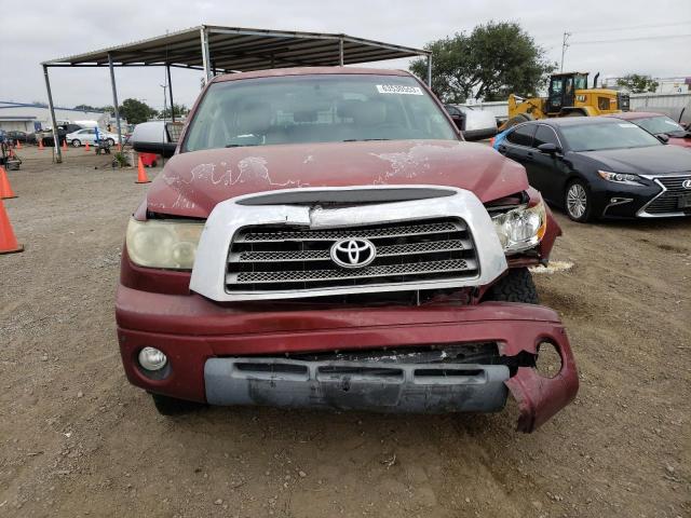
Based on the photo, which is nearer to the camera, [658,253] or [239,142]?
[239,142]

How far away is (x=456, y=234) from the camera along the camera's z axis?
1865mm

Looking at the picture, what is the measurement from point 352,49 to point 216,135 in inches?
536

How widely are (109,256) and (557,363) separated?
15.7 feet

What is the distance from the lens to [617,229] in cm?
650

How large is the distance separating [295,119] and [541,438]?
7.22 ft

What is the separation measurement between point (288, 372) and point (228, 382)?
228 mm

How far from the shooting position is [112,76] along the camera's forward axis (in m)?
17.0

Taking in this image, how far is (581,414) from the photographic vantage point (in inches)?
99.0

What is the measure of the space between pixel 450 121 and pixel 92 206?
26.9 feet

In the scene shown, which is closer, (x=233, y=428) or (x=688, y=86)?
(x=233, y=428)

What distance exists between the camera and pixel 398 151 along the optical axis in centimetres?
234

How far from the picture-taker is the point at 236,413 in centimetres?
258

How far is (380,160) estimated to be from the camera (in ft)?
7.09

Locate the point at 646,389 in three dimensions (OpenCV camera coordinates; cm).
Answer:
(166, 72, 274)

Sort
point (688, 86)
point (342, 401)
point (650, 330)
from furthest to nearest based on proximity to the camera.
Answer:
1. point (688, 86)
2. point (650, 330)
3. point (342, 401)

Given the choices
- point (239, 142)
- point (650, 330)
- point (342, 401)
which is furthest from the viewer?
point (650, 330)

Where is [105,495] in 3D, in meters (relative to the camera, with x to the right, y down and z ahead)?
(-1.00, 0.98, 2.07)

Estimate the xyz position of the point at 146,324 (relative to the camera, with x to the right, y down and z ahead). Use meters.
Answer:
(-0.75, 0.25, 1.88)

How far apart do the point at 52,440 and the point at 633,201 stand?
21.5 feet

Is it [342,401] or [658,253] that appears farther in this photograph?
[658,253]

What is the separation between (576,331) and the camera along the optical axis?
3.45 m

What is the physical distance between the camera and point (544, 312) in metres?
1.92
